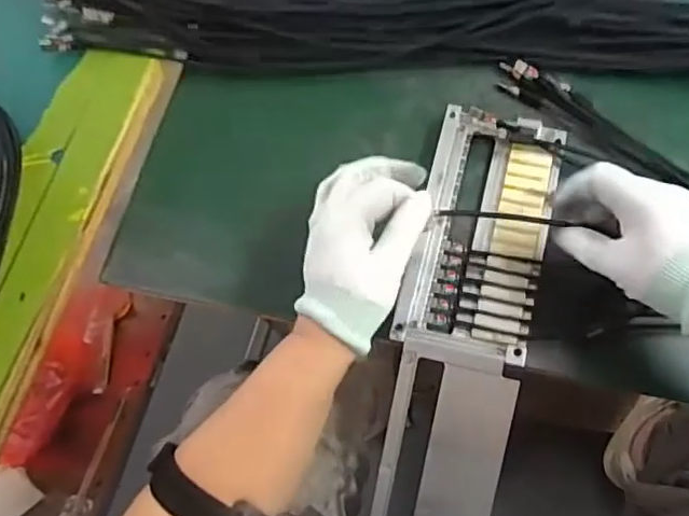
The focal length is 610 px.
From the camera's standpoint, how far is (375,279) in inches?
15.57

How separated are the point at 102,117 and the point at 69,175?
53 millimetres

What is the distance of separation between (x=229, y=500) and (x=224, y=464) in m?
0.022

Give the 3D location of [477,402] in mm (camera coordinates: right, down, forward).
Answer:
(97, 105, 423)

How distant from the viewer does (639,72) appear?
0.515 metres

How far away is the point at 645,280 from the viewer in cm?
35.8

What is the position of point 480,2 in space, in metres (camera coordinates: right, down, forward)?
(0.117, -0.211, 0.528)

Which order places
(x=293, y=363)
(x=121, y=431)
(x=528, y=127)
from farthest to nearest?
(x=121, y=431), (x=528, y=127), (x=293, y=363)

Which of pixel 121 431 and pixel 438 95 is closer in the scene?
pixel 438 95

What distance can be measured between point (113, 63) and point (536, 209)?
0.358 m

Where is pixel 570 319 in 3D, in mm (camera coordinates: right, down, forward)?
(166, 44, 422)

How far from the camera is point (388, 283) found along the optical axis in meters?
0.399

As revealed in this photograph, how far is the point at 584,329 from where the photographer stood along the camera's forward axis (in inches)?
16.37

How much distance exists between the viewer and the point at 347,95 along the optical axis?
53.8 centimetres

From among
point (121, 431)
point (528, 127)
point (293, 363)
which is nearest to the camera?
point (293, 363)

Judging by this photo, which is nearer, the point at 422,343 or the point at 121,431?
the point at 422,343

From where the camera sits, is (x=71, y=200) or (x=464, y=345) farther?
(x=71, y=200)

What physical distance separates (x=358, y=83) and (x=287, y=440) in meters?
0.302

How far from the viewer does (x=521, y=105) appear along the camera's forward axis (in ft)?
1.693

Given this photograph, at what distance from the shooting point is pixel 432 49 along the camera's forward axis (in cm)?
53.1

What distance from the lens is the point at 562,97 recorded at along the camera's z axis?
507 mm

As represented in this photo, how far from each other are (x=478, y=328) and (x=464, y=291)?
0.031m

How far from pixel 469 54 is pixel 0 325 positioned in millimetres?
421
